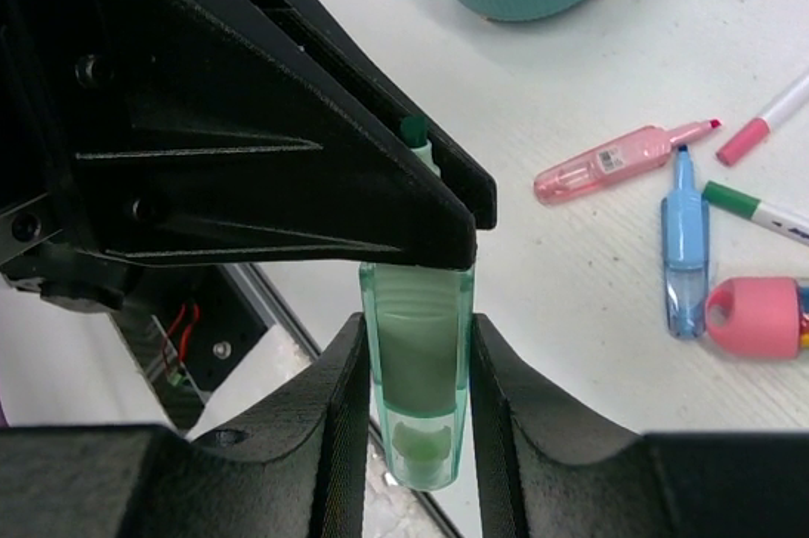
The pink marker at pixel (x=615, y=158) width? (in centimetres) Maybe 2.6 centimetres.
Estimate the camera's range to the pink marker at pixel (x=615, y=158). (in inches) 14.4 inches, roughly.
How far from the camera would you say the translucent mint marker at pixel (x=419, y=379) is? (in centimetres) Close to 13.5 centimetres.
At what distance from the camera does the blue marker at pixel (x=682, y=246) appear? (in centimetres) The blue marker at pixel (x=682, y=246) sits about 33.4 centimetres away.
